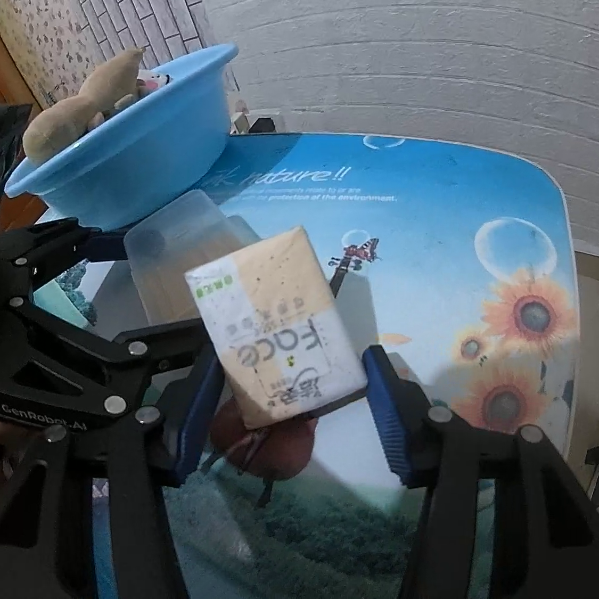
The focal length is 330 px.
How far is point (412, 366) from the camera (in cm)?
12.4
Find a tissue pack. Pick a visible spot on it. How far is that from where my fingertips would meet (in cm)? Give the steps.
Where the fingertips would meet: at (297, 355), depth ≈ 12.9 cm
Tissue pack: at (278, 327), depth ≈ 10.8 cm
Ahead = object depth - fingertip depth = 10.8 - 12.9 = -2.1 cm
Right of the fingertips ≈ -0.6 cm
Down from the fingertips ≈ -1.6 cm
Distance = sqrt(ahead^2 + right^2 + down^2) = sqrt((-2.1)^2 + (-0.6)^2 + (-1.6)^2) = 2.7 cm
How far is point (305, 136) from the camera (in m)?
0.28
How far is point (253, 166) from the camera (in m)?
0.26
